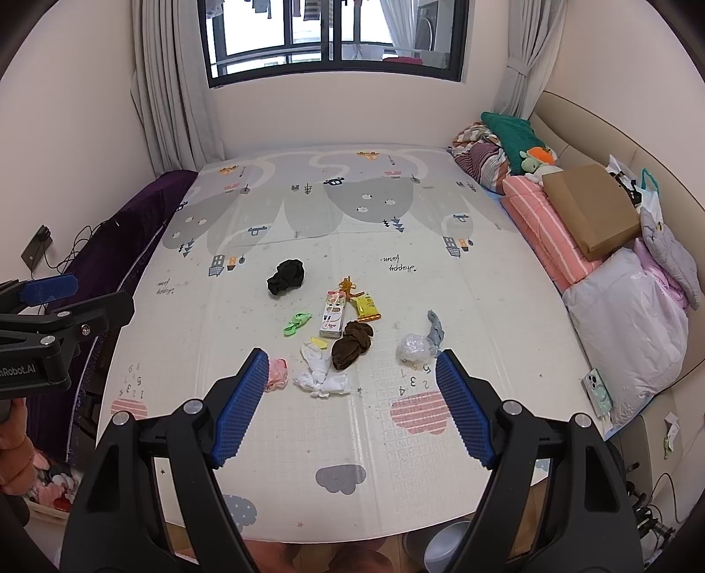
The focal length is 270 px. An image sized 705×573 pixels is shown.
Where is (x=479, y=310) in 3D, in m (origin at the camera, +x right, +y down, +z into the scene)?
(0.376, 0.079, 0.735)

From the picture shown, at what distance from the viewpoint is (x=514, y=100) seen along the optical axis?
1.14m

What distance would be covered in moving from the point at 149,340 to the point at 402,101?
1.66 m

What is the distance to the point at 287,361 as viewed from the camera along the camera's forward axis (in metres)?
0.64

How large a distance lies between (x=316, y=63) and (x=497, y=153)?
1.10 meters

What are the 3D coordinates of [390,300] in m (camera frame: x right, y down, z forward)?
(0.109, 0.047, 0.758)

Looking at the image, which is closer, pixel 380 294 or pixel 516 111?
pixel 380 294

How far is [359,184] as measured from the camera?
1164 mm

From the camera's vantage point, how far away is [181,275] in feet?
2.65

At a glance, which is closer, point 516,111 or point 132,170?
point 132,170

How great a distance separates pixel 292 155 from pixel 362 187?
0.54 metres

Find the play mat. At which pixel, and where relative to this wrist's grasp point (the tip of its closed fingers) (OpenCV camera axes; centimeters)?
(441, 507), offset (18.9, 43.9, 27.7)

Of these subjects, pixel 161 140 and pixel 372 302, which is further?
pixel 161 140

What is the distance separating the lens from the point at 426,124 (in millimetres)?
1401

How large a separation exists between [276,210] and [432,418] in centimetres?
90.5

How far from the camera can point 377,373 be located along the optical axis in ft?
2.04

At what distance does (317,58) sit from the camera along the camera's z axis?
1167mm

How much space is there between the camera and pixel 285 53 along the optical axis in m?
1.13
